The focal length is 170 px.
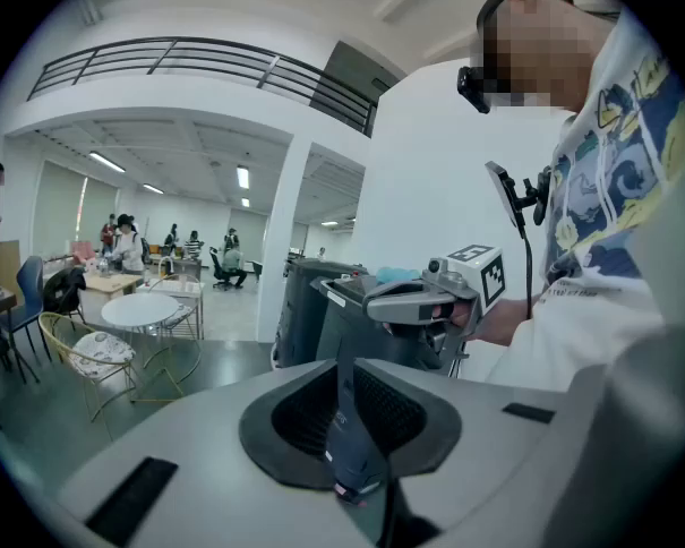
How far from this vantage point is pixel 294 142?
1.731 metres

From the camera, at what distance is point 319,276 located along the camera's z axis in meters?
1.272

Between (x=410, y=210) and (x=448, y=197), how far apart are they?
1.290 ft

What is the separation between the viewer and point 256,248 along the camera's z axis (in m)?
5.316

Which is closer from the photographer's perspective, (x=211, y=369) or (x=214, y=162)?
(x=211, y=369)

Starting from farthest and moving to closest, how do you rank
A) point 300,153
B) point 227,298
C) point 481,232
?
point 227,298 → point 300,153 → point 481,232

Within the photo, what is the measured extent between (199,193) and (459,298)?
671.3 centimetres

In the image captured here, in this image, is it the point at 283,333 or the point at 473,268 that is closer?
the point at 473,268

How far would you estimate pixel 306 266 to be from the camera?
124.2 cm

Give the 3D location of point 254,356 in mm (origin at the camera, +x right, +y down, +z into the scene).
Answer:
(-975, 899, 1650)

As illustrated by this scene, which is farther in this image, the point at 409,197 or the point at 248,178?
the point at 248,178

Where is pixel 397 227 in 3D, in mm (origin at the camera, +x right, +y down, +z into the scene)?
(567, -485, 1688)

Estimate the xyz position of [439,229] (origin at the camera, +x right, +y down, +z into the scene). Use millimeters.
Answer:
(808, -378, 1303)

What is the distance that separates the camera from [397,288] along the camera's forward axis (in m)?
0.254

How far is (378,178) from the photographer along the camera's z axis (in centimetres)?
198.4

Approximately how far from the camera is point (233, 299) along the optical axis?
12.051ft

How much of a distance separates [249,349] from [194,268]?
11.594 feet

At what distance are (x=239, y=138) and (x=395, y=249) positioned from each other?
2.915m

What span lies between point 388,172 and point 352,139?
739 millimetres

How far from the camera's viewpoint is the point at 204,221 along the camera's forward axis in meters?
4.553

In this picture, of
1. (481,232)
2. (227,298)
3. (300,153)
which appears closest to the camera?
(481,232)

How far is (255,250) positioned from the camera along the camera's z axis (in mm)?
5310

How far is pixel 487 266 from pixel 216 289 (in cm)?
527.8
